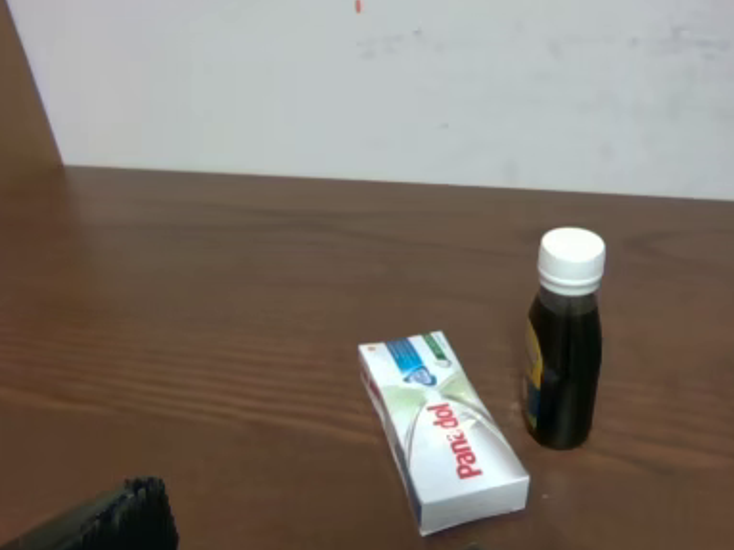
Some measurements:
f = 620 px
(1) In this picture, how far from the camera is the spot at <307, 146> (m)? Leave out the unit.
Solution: 0.619
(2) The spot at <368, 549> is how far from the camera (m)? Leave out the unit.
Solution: 0.275
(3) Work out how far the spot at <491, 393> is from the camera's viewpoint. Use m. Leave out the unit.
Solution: 0.353
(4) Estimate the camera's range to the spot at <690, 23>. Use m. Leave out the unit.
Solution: 0.467
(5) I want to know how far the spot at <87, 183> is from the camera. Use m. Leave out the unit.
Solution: 0.679
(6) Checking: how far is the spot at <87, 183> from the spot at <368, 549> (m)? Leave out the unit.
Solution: 0.538
